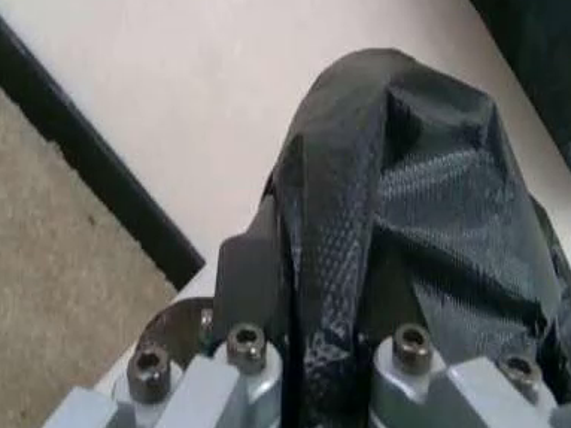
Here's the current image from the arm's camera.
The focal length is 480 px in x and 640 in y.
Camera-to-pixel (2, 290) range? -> approximately 17.0 in
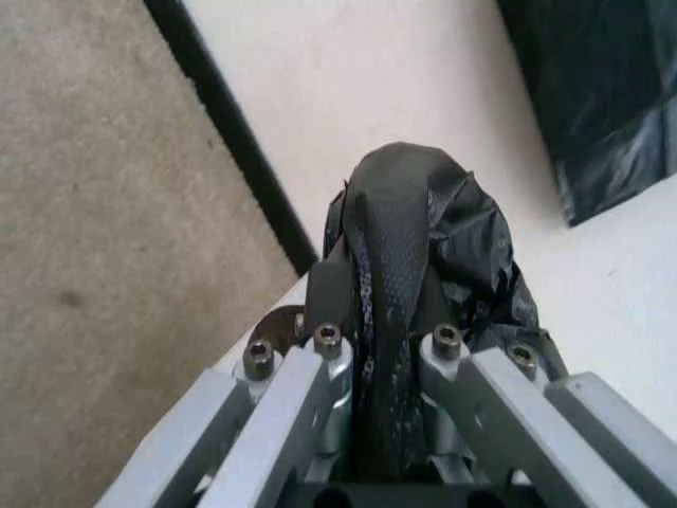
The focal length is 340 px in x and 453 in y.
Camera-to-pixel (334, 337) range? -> approximately 3.4 in
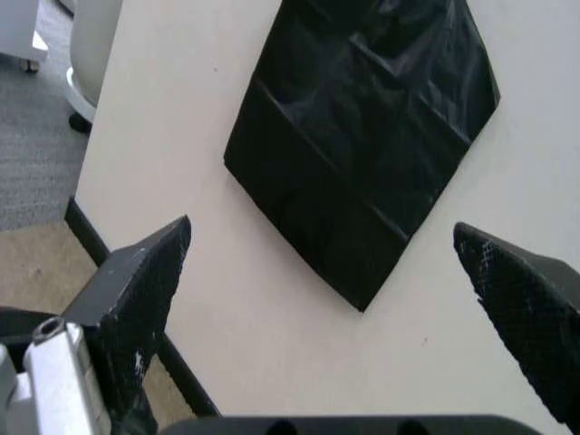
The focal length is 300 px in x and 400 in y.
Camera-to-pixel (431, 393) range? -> approximately 17.0 in
